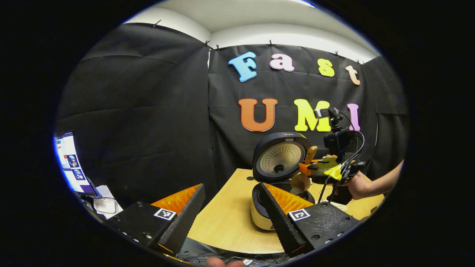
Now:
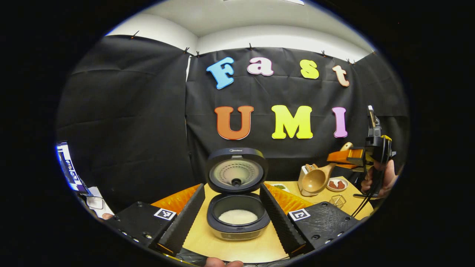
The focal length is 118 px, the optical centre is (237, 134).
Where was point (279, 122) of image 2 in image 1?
[301, 115]
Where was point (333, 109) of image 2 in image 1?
[348, 105]
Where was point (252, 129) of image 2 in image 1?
[276, 122]
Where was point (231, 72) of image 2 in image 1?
[254, 66]
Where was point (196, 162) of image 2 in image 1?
[217, 154]
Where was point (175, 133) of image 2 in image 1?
[198, 125]
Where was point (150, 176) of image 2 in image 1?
[170, 170]
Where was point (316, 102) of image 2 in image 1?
[333, 98]
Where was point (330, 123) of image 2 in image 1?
[346, 118]
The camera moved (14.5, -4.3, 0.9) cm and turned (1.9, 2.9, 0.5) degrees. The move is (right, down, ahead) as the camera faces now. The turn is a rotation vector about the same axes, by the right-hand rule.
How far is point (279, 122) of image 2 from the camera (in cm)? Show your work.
Same point in image 1: (301, 115)
Lens distortion: too large to triangulate
Depth by eye ≈ 84.4 cm
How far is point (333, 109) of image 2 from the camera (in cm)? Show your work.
Same point in image 1: (348, 105)
Lens distortion: too large to triangulate
Depth by eye ≈ 70.5 cm
